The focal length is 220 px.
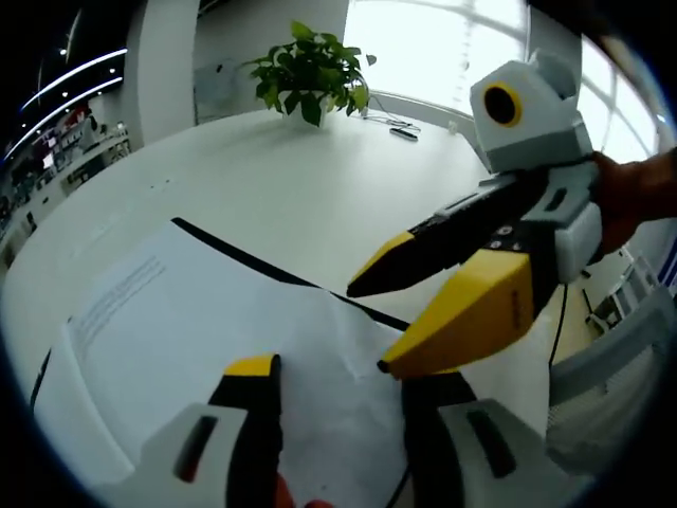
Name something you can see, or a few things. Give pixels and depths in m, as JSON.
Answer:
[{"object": "potted plant", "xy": [309, 74], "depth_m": 0.461}]

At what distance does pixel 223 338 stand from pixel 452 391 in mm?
132

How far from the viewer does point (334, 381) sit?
11.0 centimetres

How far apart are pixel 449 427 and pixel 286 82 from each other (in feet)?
2.30

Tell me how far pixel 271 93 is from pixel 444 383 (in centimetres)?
70.5

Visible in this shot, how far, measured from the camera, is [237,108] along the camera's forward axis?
2182 millimetres

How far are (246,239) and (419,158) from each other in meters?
0.46

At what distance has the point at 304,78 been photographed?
18.38 inches

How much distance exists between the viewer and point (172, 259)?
165mm

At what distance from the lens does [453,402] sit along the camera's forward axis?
2.39 inches

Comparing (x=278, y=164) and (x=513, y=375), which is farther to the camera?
(x=278, y=164)

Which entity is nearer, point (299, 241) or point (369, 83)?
point (299, 241)

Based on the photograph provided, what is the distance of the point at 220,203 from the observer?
254 millimetres

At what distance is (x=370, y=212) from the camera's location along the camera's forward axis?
268mm

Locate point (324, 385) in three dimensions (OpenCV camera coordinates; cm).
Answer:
(-0.9, 7.3, 10.8)

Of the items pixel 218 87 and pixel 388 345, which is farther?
pixel 218 87

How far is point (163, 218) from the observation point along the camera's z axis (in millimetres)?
221

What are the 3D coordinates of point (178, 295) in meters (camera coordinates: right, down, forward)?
(-0.128, 0.033, 0.139)
